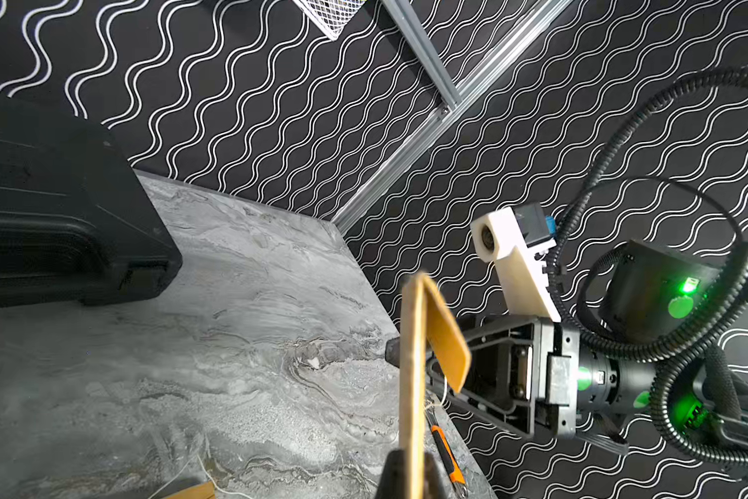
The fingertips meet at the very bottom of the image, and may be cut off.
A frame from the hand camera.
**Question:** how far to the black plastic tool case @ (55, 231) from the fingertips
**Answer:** 337 millimeters.

